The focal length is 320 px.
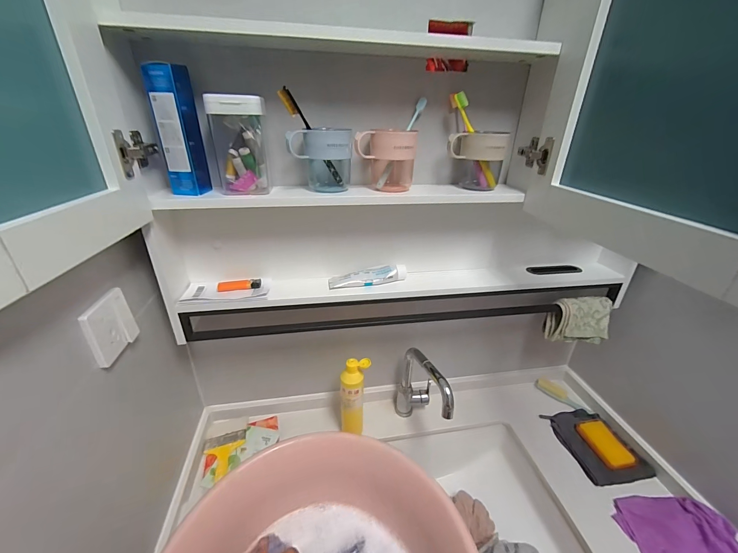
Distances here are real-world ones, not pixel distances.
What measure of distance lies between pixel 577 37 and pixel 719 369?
2.000ft

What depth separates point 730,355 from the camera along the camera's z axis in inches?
20.98

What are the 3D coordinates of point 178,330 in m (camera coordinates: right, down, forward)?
(-0.361, 0.102, 0.598)

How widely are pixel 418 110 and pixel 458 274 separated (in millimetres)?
343

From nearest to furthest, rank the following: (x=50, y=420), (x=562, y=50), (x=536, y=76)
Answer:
(x=50, y=420), (x=562, y=50), (x=536, y=76)

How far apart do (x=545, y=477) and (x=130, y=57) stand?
1.11 meters

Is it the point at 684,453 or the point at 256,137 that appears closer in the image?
the point at 256,137

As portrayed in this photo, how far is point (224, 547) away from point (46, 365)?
35.0 cm

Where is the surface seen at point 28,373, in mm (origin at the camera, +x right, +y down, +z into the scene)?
(-366, 104, 339)

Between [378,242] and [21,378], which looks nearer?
[21,378]

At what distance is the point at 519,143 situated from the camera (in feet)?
2.06

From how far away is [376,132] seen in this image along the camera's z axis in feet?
1.75

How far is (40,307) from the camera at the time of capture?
0.36 metres

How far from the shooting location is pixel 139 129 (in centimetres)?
48.3

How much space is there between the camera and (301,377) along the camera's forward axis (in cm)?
87.2

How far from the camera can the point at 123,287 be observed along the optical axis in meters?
0.50

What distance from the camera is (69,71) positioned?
0.36 meters

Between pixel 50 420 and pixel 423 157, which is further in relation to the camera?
pixel 423 157

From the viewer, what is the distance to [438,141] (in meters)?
0.63

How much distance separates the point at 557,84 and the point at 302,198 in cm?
46.3

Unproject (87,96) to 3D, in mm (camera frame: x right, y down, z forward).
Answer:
(-337, -215, 377)

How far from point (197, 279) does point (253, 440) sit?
0.42m

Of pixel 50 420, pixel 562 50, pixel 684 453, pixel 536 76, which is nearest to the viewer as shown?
pixel 50 420
